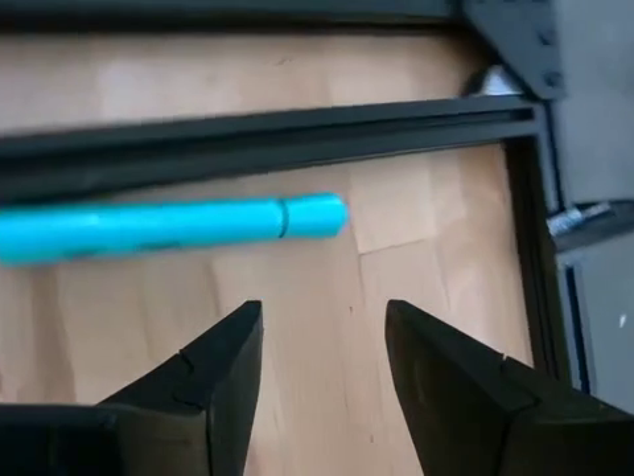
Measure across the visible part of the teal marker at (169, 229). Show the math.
Real size ≈ 1.6 cm
Opposite edges: (168, 201), (171, 247)
Size in pixels = √((171 - 168)² + (247 - 201)²) = 46 px
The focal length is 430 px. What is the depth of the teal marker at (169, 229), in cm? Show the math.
Distance from the camera = focal length × real size / size in pixels = 430 × 1.6 / 46 = 15.0 cm
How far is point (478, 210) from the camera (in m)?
0.219
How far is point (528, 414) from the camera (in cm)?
5.6
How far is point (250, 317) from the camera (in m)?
0.098
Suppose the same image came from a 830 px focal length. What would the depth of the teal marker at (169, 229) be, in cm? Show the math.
Distance from the camera = focal length × real size / size in pixels = 830 × 1.6 / 46 = 28.9 cm
